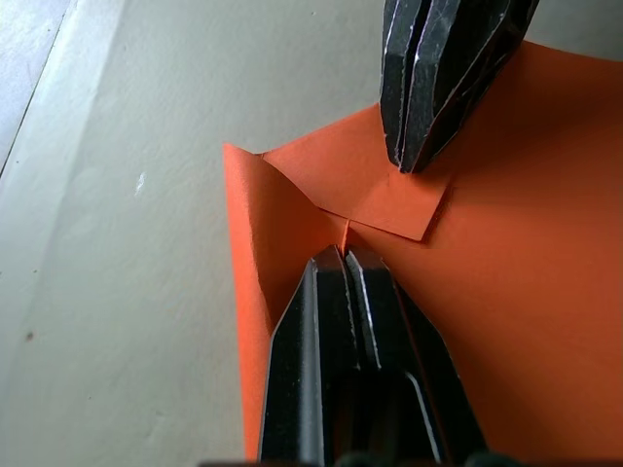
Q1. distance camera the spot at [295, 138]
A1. 13.0 centimeters

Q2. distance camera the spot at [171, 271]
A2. 12.7 centimeters

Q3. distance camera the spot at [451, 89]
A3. 8.8 centimeters

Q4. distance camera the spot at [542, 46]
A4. 10.9 centimeters

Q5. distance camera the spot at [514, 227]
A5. 9.4 centimeters

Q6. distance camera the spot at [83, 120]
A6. 19.3 centimeters

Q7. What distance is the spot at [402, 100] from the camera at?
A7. 9.6 centimeters

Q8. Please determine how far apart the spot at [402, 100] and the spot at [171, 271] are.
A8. 8.9 centimeters

